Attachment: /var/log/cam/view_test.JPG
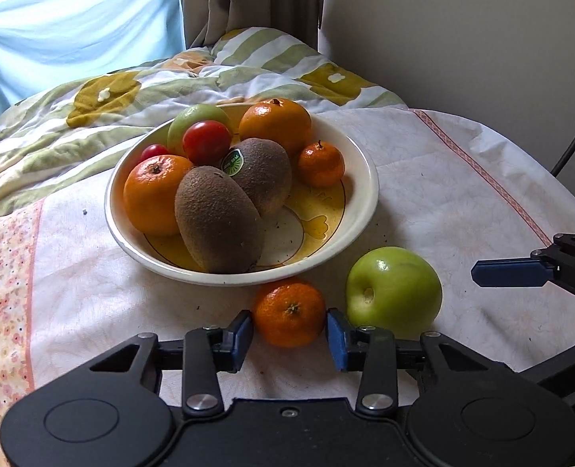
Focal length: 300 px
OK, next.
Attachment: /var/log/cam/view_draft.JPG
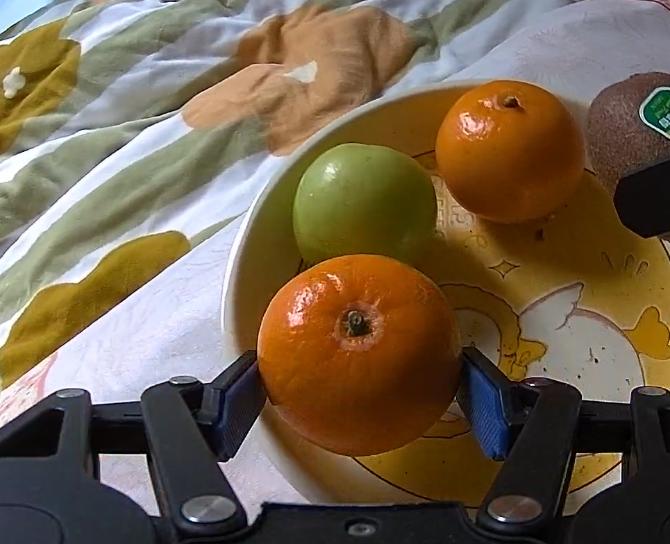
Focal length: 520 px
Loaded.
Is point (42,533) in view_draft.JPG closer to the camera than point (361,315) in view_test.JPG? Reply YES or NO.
YES
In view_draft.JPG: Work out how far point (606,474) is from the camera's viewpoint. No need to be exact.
15 centimetres
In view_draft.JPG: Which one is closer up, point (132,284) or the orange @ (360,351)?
the orange @ (360,351)
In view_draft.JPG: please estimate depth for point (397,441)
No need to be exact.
13 centimetres
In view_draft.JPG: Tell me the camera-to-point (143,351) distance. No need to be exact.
23 centimetres
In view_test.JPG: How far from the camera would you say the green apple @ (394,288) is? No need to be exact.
14 centimetres
